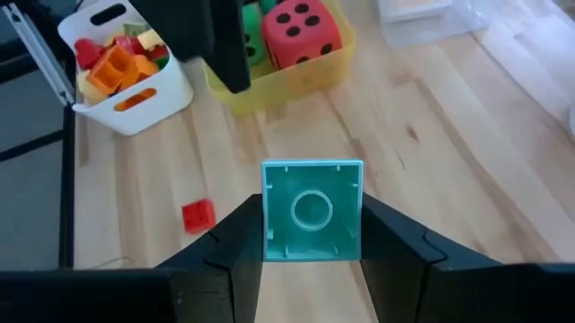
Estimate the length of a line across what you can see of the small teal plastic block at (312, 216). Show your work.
Real size ≈ 3.1 cm
Edge pixels: (312, 160), (313, 260)
Size in pixels = √((313 − 312)² + (260 − 160)²) = 100 px
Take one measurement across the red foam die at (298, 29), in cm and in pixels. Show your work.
Real size ≈ 8.7 cm
Edge pixels: (264, 41), (334, 18)
Size in pixels = √((334 − 264)² + (41 − 18)²) = 74 px
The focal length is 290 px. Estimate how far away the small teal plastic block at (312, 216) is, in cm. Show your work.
Distance from the camera = focal length × real size / size in pixels = 290 × 3.1 / 100 = 9.0 cm
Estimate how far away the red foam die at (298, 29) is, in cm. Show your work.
Distance from the camera = focal length × real size / size in pixels = 290 × 8.7 / 74 = 34.1 cm
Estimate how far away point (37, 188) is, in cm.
147.0
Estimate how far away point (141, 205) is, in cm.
37.6
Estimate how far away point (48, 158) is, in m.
1.537
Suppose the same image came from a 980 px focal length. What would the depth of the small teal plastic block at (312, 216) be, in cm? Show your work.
Distance from the camera = focal length × real size / size in pixels = 980 × 3.1 / 100 = 30.4 cm
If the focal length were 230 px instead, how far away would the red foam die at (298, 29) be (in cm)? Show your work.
Distance from the camera = focal length × real size / size in pixels = 230 × 8.7 / 74 = 27.0 cm
